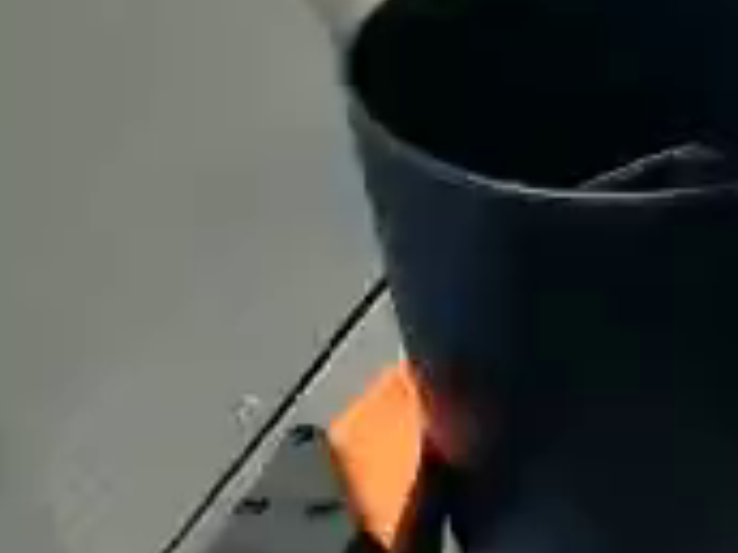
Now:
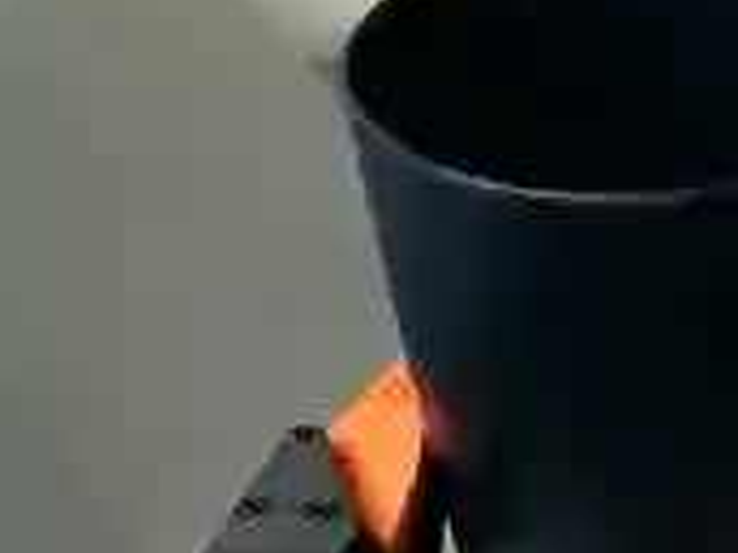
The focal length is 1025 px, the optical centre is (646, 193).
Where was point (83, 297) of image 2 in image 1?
[10, 149]
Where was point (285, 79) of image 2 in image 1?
out of view
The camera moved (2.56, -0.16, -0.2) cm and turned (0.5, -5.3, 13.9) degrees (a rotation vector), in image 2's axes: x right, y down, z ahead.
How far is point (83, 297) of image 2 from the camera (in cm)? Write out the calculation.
In image 1: (10, 149)
Lens distortion: small
With the camera's turn undone = (10, 149) rotated by (-0.5, 5.3, -13.9) degrees = (142, 295)
Parallax in x = 142 - 83 = 59 px
Pixels from centre = 142 - 646 = -504 px
Depth = (focal length * move right - pixels from centre * move ahead) / parallax = (1025 * 2.56 - (-504) * (-0.2)) / 59 = (2624 - 100.8) / 59 = 2523.2 / 59 = 42.8 cm
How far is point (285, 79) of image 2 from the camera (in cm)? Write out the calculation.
In image 1: out of view, so can't triangulate
Depth by eye: about 54.6 cm
